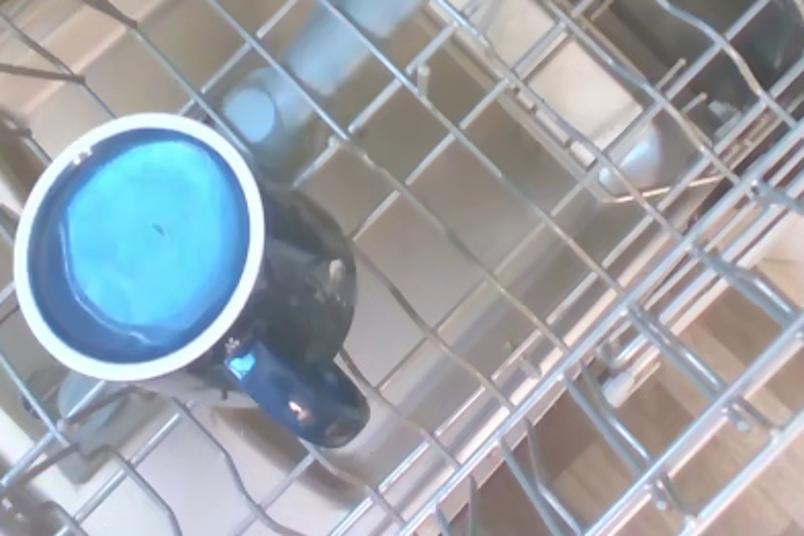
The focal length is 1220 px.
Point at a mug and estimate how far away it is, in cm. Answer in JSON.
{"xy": [181, 277], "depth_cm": 40.3}
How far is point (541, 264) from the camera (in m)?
0.80
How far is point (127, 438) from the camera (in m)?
0.72
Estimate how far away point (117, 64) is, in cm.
81.8
